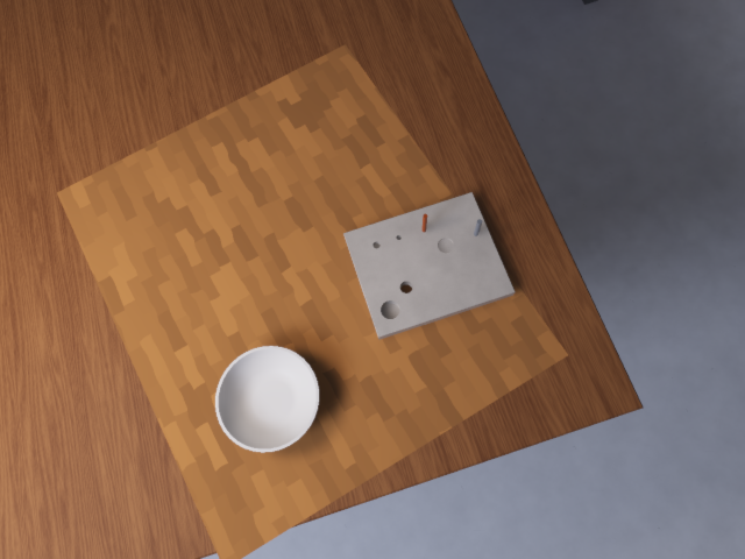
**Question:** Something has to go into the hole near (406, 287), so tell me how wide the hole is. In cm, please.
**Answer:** 1.5

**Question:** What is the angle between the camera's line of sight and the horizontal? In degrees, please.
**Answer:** 71

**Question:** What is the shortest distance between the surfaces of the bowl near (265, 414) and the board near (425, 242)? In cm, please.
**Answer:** 8.2

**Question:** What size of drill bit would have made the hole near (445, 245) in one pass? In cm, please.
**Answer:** 1.9

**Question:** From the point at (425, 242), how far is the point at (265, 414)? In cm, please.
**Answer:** 26.3

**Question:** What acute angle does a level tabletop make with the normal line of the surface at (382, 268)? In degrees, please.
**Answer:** 90

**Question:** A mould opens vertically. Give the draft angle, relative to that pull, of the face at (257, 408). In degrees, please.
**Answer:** 90

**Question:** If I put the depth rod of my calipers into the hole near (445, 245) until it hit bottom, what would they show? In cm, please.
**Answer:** 0.3

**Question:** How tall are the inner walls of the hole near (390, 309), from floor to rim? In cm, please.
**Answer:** 1.1

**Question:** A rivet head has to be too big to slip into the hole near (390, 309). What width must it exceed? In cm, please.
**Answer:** 2.2

